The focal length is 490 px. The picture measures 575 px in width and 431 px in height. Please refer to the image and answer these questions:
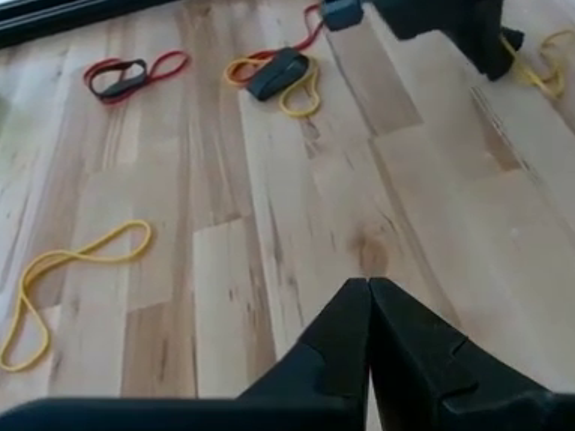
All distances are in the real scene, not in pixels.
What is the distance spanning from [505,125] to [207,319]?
236 mm

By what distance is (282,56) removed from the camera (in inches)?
16.17

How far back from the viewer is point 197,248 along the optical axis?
1.061ft

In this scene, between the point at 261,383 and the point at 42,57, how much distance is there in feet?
1.884

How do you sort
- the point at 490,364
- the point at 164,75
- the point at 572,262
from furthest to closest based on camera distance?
the point at 164,75 → the point at 572,262 → the point at 490,364

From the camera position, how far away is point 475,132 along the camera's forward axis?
0.330m

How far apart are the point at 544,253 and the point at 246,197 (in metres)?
0.193

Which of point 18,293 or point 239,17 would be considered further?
point 239,17

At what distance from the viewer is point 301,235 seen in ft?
1.016

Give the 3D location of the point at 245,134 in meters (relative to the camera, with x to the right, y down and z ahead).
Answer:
(-0.032, -0.063, 0.384)

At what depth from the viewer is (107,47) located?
524 mm

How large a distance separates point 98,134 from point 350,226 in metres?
0.247

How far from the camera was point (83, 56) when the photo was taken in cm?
52.1

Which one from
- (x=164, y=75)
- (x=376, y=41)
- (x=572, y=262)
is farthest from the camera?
(x=164, y=75)

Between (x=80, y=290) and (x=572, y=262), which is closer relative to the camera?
(x=572, y=262)

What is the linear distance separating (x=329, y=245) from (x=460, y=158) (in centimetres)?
10.8

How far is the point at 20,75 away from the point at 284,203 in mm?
362

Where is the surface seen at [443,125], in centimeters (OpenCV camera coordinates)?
(11.2, -6.5, 34.1)

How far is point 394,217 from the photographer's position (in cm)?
30.2

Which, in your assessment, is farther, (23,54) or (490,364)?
(23,54)

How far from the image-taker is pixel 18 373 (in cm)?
29.5

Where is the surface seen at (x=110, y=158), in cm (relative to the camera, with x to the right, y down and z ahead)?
(-14.1, -4.6, 40.3)

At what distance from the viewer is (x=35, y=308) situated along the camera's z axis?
32.3cm
